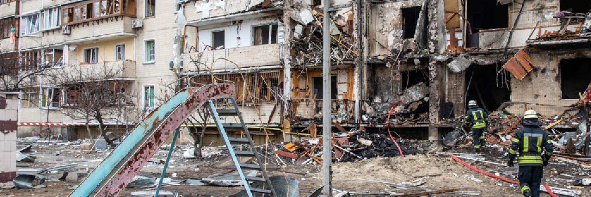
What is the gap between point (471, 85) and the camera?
22.1 meters

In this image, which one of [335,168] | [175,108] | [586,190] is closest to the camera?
[175,108]

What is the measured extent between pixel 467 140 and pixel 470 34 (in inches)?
211

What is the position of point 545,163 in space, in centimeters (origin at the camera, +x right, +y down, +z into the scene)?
(428, 111, 891)

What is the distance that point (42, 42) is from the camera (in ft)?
115

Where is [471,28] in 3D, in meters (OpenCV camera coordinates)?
(7.43, -2.96, 21.94)

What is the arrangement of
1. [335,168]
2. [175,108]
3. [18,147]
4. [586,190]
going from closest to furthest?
[175,108] < [586,190] < [335,168] < [18,147]

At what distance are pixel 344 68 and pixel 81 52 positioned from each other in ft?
62.2

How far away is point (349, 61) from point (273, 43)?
4.61m

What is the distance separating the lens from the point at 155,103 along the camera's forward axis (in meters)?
29.5

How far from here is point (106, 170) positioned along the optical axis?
458 centimetres

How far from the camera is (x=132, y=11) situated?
99.0 ft

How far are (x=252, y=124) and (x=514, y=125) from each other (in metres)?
12.5

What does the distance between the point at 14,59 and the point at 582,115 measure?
2937 cm

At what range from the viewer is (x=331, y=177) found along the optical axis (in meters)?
10.3

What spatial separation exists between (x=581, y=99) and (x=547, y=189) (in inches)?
350

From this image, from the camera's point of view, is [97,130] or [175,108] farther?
[97,130]

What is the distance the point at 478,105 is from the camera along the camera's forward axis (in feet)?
72.7

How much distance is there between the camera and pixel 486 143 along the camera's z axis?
672 inches

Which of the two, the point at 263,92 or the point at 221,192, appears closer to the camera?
the point at 221,192

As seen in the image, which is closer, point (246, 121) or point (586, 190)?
point (586, 190)

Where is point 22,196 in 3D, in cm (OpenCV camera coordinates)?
(-568, 203, 1072)

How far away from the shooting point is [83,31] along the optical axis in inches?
1256
